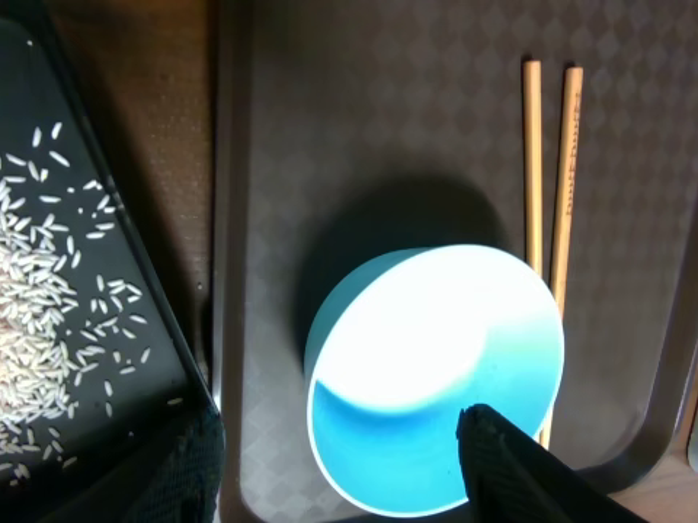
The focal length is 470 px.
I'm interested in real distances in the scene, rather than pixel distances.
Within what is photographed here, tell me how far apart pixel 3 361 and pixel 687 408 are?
413 millimetres

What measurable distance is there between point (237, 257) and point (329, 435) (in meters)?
0.087

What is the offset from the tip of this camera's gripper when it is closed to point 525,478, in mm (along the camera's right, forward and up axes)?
(28, -30, 4)

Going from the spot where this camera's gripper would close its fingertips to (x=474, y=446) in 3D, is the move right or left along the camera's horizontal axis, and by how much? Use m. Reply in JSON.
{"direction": "right", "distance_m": 0.026}

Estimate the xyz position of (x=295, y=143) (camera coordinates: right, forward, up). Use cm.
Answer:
(-2.2, 19.6, 4.9)

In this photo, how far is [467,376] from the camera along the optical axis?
9.73 inches

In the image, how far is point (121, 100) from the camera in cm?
17.1

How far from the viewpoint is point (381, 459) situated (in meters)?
0.222

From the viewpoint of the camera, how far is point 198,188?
188 mm

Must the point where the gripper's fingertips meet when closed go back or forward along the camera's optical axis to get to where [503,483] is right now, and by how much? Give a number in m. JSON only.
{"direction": "back", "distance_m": 0.022}

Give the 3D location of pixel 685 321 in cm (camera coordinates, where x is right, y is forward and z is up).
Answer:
(21.4, 30.3, -3.8)

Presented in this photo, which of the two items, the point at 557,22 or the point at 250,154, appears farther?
the point at 557,22

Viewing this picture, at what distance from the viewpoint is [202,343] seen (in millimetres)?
203

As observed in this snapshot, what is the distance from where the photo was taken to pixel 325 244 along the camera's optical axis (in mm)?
210

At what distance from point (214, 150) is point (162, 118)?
2.2cm

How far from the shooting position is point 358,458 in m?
0.214

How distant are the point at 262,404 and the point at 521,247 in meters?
0.154

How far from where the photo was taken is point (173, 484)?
73mm

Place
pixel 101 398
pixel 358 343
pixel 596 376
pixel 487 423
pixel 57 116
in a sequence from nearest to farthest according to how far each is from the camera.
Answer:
1. pixel 487 423
2. pixel 57 116
3. pixel 101 398
4. pixel 358 343
5. pixel 596 376

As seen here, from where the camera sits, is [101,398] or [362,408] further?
[362,408]

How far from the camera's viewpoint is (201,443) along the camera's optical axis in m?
0.089

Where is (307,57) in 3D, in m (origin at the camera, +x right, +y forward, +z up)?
(-0.017, 0.190, 0.082)

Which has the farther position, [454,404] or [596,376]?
[596,376]

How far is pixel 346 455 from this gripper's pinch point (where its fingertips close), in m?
0.125

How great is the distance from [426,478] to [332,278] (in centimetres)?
10.3

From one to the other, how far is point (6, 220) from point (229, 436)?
127mm

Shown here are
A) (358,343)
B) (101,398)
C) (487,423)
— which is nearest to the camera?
(487,423)
